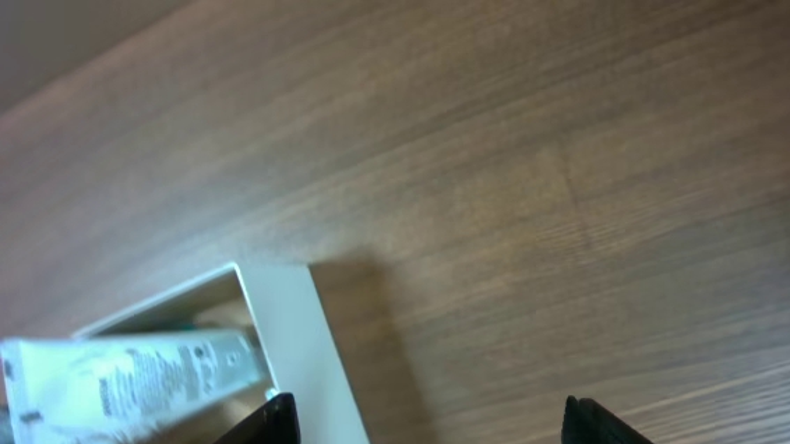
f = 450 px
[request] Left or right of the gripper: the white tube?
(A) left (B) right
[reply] A
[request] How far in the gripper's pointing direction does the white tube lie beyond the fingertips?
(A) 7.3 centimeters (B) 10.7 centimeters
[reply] B
